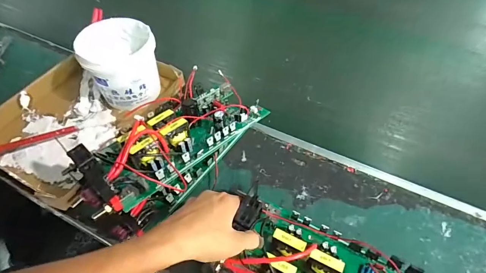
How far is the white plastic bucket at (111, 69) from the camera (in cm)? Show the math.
Edges: (116, 17), (117, 109)
Physical size ≈ 16.6 cm
Size in the image = √((117 − 116)² + (109 − 17)²) = 92 px
Focal length ≈ 300 px
Depth = focal length × physical size / size in the image = 300 × 16.6 / 92 = 54.1 cm
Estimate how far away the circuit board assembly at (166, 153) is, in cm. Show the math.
Edges: (81, 220), (257, 102)
Physical size ≈ 31.7 cm
Size in the image = √((257 − 81)² + (220 − 102)²) = 212 px
Depth = focal length × physical size / size in the image = 300 × 31.7 / 212 = 44.9 cm
